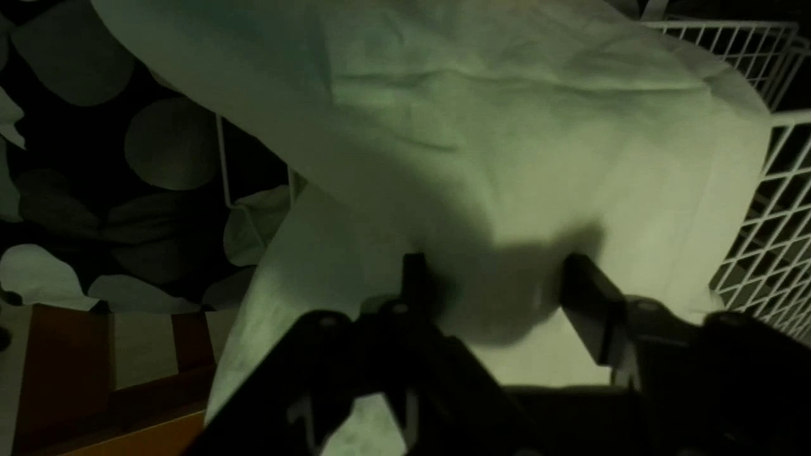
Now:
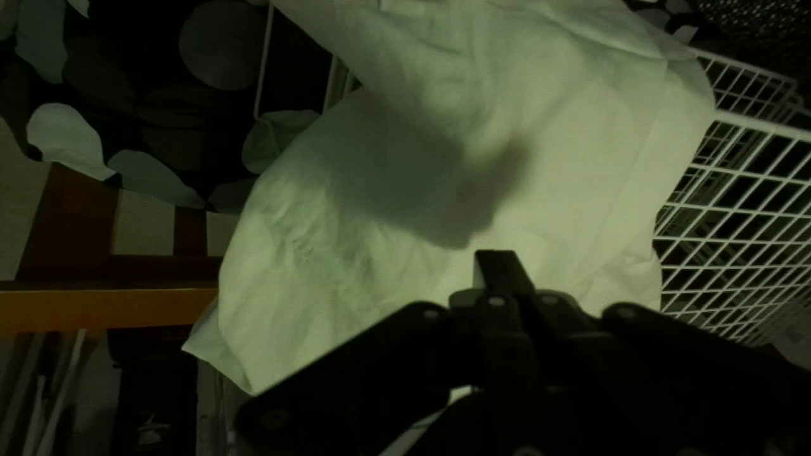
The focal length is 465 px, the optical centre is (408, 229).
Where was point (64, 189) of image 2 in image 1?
[50, 330]
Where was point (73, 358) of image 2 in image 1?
out of view
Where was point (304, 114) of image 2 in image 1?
[278, 191]
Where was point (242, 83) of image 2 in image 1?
[205, 178]
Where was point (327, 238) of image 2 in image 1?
hidden
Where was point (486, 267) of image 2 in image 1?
on the gripper
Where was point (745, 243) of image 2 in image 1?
[808, 242]
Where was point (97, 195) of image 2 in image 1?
[86, 327]
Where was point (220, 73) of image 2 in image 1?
[179, 175]
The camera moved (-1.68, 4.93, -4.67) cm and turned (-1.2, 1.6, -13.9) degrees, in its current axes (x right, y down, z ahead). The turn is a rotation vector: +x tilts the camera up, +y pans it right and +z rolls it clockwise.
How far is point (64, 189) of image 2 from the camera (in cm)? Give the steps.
Same point in image 1: (50, 330)
Lens distortion: small
Corrected for the turn = (50, 330) rotated by (1.2, -1.6, 13.9) degrees = (17, 230)
Shift in x = 17 − 64 = -47 px
Pixels from centre = 17 − 408 = -391 px
Depth = (focal length × move right − pixels from centre × move ahead) ÷ shift = (465 × (-1.68) − (-391) × (-4.67)) ÷ (-47) = (-781.2 − 1825.97) ÷ (-47) = -2607.17 ÷ (-47) = 55.5 cm
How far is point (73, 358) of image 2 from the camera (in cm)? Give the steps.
Same point in image 1: out of view, so can't triangulate
Estimated depth ≈ 163.3 cm
